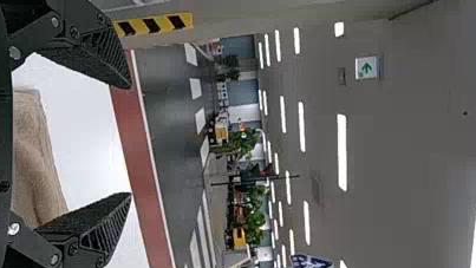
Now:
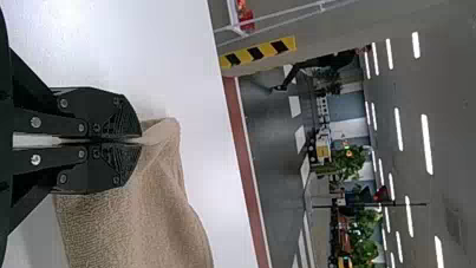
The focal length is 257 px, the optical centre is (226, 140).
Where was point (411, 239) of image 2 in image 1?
[289, 206]
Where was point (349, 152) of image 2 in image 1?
[243, 134]
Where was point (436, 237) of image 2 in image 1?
[305, 202]
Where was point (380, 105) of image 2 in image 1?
[270, 94]
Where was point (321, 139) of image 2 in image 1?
[220, 122]
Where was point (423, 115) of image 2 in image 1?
[300, 102]
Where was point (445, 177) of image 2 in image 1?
[314, 154]
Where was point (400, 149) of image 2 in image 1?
[284, 132]
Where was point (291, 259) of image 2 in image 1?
[189, 236]
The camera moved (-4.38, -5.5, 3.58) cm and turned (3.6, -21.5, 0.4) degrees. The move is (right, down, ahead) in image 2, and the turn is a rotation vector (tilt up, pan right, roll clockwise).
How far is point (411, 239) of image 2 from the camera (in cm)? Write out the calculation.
Match in image 1: (289, 206)
Lens distortion: small
With the camera's turn undone = (289, 206) rotated by (-3.6, 21.5, -0.4) degrees = (411, 237)
Parallax in y = 237 - 239 = -2 px, too small to triangulate
Depth by eye ≈ 710.2 cm
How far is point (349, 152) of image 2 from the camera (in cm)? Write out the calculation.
Match in image 1: (243, 134)
Lens distortion: small
With the camera's turn undone = (243, 134) rotated by (-3.6, 21.5, -0.4) degrees = (347, 150)
Parallax in x = 347 - 349 = -2 px, too small to triangulate
Depth by eye ≈ 874.6 cm
